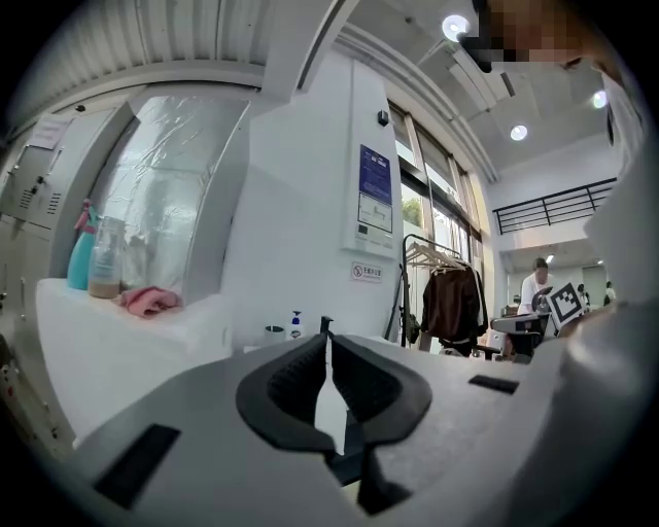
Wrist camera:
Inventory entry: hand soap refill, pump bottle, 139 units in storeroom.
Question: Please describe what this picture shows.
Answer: A wide-angle view past a dark two-jawed gripper shows a bright white room with a spray bottle and a pink cloth on a white ledge to the left, a notice on the wall, a clothes rack by tall windows, and people to the right.

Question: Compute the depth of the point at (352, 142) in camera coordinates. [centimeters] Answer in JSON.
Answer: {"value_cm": 102}

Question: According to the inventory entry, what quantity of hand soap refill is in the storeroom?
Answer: 139 units

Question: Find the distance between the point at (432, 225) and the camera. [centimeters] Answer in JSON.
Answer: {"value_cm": 184}

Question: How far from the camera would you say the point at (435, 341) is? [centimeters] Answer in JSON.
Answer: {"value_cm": 168}

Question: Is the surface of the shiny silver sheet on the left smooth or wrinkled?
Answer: Wrinkled

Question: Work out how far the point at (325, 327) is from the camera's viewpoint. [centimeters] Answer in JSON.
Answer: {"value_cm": 69}

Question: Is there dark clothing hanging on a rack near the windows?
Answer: Yes, there is.

